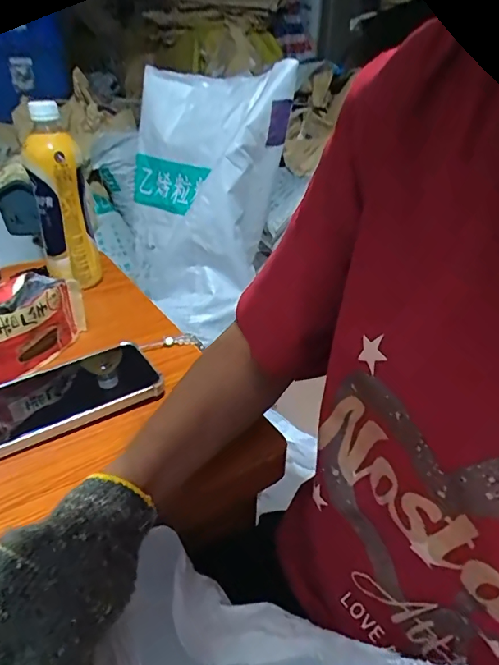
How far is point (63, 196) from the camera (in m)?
0.538
